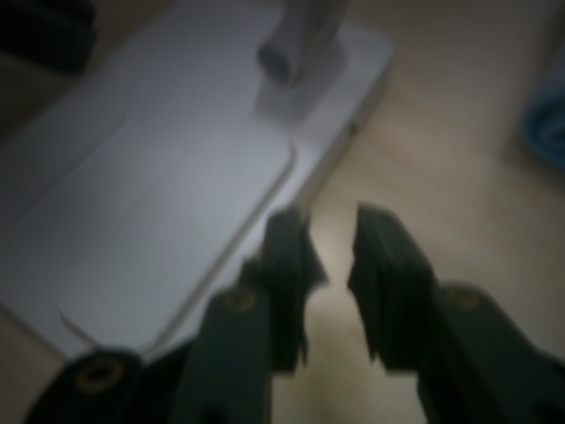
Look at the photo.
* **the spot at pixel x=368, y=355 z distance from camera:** 11.8 cm
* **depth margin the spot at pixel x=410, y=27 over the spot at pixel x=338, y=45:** 4.8 cm
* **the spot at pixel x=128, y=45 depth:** 18.9 cm
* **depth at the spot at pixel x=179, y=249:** 11.8 cm
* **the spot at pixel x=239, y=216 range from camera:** 12.2 cm
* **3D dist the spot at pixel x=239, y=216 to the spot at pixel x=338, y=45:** 8.2 cm
